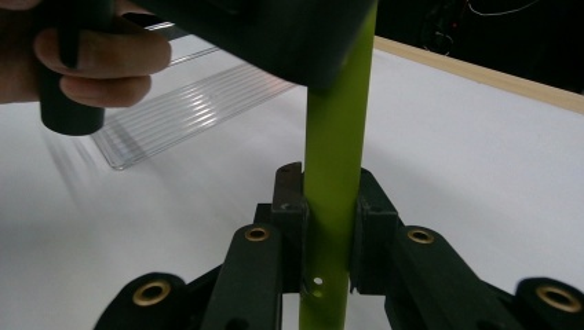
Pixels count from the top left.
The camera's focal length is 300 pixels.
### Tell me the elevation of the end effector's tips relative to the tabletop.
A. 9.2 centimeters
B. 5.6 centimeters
A

